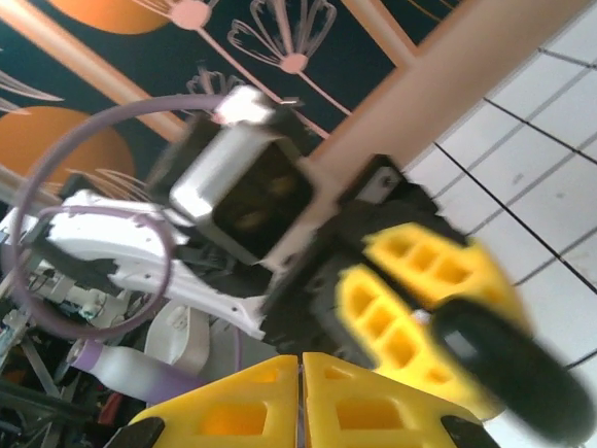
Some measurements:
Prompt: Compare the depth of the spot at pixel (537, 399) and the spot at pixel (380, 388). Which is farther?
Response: the spot at pixel (537, 399)

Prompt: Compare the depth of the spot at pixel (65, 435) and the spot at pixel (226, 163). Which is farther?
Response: the spot at pixel (65, 435)

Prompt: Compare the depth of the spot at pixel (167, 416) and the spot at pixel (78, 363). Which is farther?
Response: the spot at pixel (78, 363)

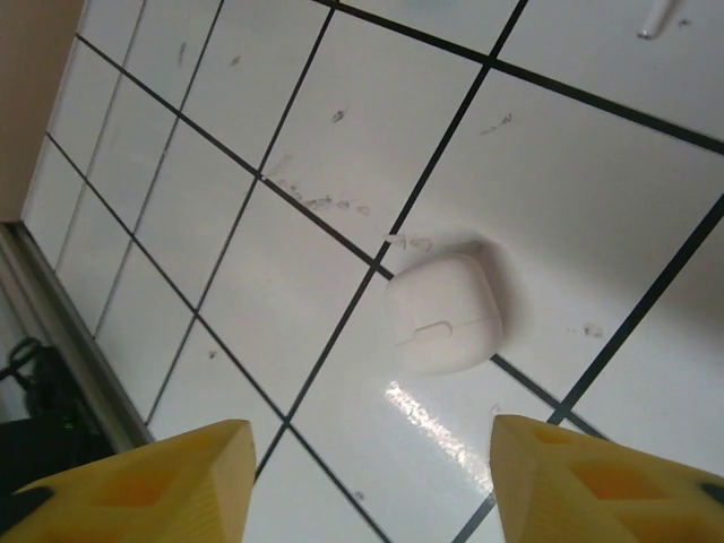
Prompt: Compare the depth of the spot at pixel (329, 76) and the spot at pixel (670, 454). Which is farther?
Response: the spot at pixel (329, 76)

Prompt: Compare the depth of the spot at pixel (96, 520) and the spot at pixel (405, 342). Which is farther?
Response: the spot at pixel (405, 342)

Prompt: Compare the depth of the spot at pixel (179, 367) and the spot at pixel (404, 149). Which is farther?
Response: the spot at pixel (179, 367)

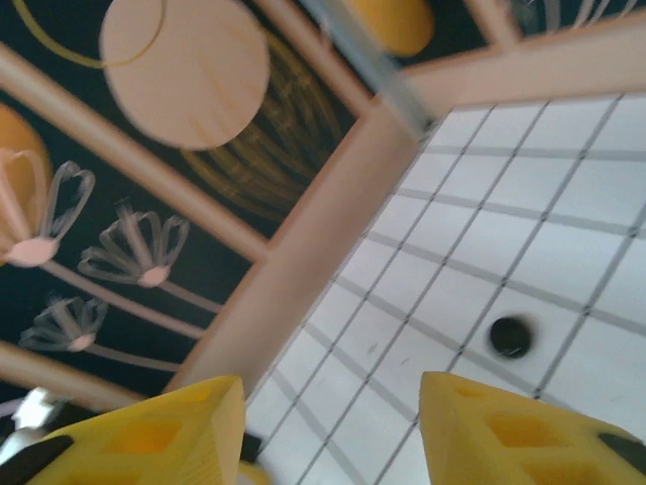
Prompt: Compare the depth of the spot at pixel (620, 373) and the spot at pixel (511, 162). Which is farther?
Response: the spot at pixel (511, 162)

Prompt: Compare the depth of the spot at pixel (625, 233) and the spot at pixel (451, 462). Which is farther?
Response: the spot at pixel (625, 233)

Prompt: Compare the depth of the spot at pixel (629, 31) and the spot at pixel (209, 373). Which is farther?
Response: the spot at pixel (209, 373)

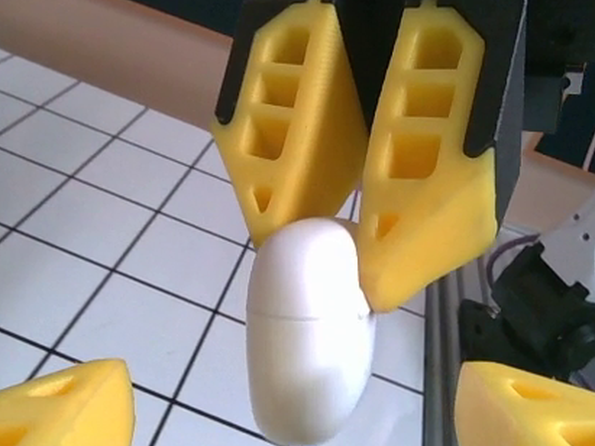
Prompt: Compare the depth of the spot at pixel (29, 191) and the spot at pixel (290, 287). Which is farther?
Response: the spot at pixel (29, 191)

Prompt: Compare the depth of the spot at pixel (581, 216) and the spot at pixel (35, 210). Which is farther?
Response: the spot at pixel (35, 210)

